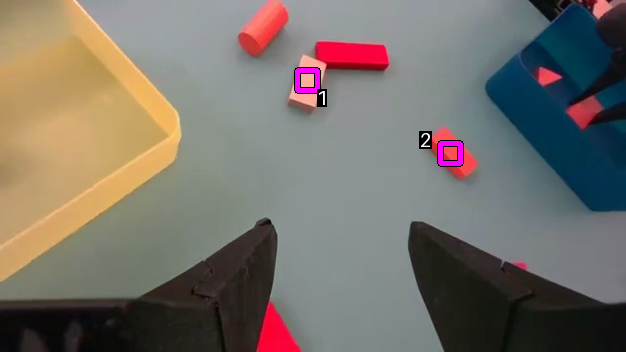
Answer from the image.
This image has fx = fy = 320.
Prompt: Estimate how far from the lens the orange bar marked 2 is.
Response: 37.4 centimeters.

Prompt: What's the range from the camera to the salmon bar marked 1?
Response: 34.9 centimeters.

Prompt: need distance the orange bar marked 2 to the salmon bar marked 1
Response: 18.7 centimeters.

